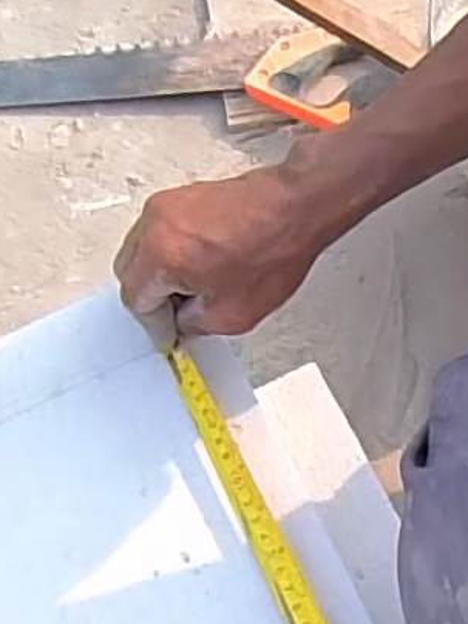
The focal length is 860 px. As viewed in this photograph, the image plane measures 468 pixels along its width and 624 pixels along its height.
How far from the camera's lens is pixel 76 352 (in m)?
0.551

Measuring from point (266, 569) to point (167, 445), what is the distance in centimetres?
9.2

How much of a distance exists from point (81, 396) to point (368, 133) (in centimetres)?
24.0

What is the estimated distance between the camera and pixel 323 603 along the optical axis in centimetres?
45.2

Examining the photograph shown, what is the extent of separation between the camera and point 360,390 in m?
0.684

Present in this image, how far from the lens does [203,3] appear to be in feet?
2.880

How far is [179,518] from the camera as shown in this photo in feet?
1.622

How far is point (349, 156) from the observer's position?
1.398 feet

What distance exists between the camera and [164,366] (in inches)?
20.98

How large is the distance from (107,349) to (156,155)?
0.305 metres

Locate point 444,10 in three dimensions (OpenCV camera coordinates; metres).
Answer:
(0.155, -0.223, 0.614)

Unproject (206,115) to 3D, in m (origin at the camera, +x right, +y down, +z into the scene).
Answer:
(-0.026, -0.188, 0.809)

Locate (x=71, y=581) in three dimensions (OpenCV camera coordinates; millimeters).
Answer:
(-88, 146, 489)

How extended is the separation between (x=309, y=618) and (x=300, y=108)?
47.0cm

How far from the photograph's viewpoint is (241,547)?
482mm

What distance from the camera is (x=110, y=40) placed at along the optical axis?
33.97 inches
